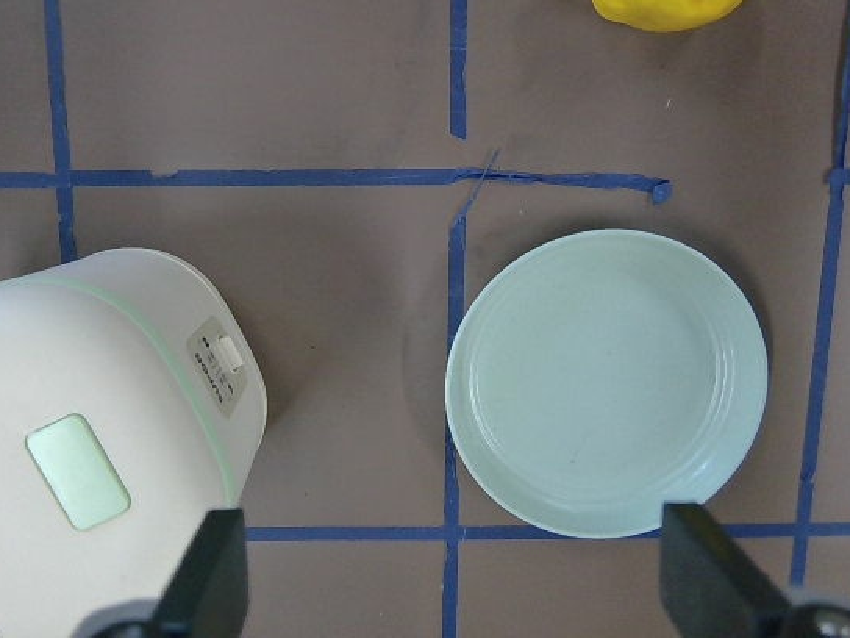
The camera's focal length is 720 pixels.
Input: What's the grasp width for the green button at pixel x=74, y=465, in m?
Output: 0.026 m
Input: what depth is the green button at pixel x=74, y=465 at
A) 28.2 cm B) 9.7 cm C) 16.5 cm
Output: A) 28.2 cm
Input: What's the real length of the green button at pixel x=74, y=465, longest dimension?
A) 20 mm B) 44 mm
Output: B) 44 mm
